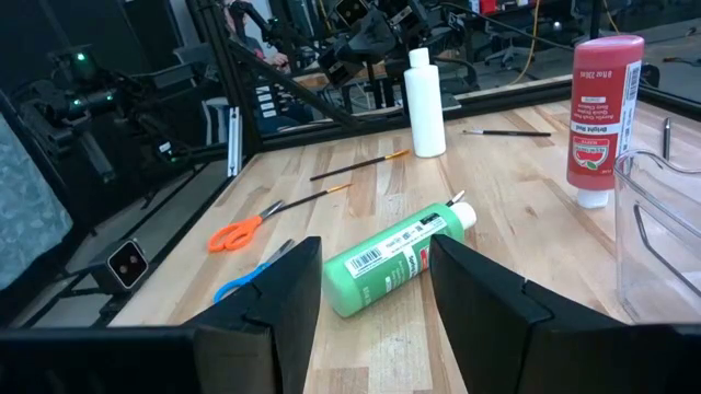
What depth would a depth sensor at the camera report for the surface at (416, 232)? The surface at (416, 232) sits about 319 millimeters away.
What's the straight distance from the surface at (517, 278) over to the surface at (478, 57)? 4984 millimeters or so.
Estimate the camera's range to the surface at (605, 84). It's roughly 299 millimeters from the lens.
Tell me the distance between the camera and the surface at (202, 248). Roughly 468 millimeters from the viewpoint.
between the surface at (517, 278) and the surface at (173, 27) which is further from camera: The surface at (173, 27) is the farther one.
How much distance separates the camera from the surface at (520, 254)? 330 millimeters.
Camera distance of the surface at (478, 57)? That's 4472 millimeters.
